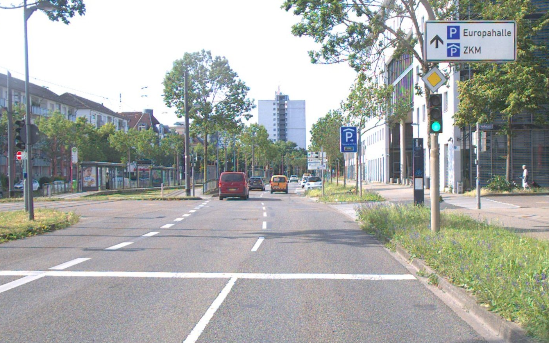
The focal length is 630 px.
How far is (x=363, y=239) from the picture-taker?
51.8ft

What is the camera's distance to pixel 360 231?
59.2 feet

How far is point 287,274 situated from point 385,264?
209 cm

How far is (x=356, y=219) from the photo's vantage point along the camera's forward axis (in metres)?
23.1

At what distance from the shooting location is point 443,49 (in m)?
13.4

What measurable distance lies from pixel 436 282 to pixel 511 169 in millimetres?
34382

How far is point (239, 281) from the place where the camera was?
370 inches

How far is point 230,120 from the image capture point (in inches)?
2166

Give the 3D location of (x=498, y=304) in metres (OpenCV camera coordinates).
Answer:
(2.40, 1.36, 6.58)

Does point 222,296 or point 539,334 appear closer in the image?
point 539,334

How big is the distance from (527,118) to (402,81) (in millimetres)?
25482

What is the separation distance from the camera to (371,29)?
15.2 meters

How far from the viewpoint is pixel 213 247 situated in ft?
45.6

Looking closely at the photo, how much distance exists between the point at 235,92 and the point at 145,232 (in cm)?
4028

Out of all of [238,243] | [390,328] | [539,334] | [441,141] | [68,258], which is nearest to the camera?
[539,334]

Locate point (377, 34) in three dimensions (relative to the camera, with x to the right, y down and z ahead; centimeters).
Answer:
(272, -344, 1653)

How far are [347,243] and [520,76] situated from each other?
2344 centimetres

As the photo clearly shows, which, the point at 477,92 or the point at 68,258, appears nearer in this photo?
the point at 68,258

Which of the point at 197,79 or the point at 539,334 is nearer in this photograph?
the point at 539,334

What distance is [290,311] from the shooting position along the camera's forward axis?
24.1 feet

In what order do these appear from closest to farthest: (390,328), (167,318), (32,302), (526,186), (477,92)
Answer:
(390,328) → (167,318) → (32,302) → (477,92) → (526,186)

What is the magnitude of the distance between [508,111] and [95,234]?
82.3 feet

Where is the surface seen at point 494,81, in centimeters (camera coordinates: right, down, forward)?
(1274, -495, 3578)
